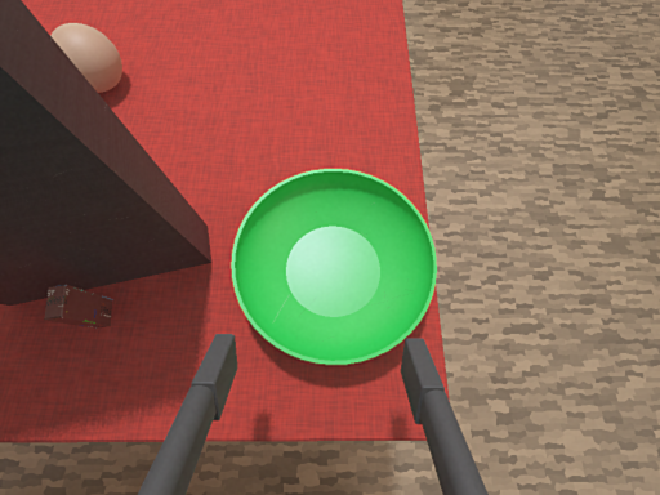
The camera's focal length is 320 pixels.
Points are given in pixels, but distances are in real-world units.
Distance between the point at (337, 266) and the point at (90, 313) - 18.3 centimetres
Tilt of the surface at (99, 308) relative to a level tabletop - 90 degrees
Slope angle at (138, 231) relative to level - 90 degrees
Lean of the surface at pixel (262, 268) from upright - 56 degrees
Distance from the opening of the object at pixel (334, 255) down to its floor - 3.5 centimetres
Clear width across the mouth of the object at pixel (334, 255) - 14.4 centimetres
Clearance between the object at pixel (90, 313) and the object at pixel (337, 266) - 10.4 centimetres
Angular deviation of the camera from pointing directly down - 20 degrees
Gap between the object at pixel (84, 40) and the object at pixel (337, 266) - 20.5 centimetres
